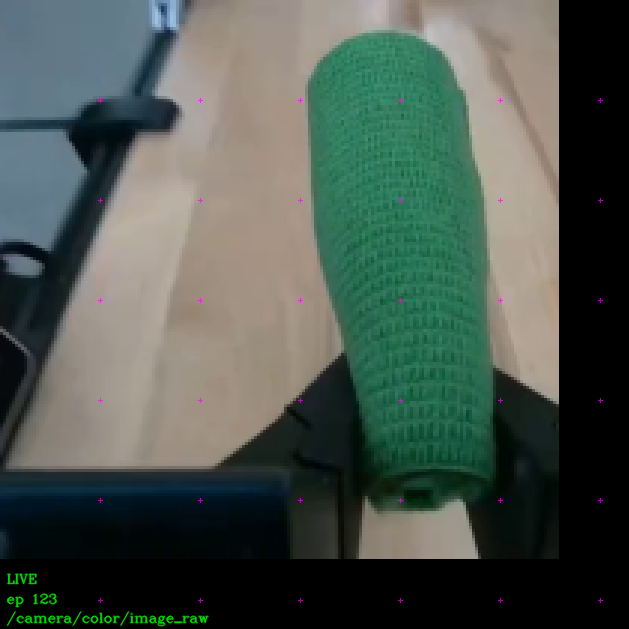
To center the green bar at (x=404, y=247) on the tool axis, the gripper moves 0.2 cm left and 3.2 cm up.
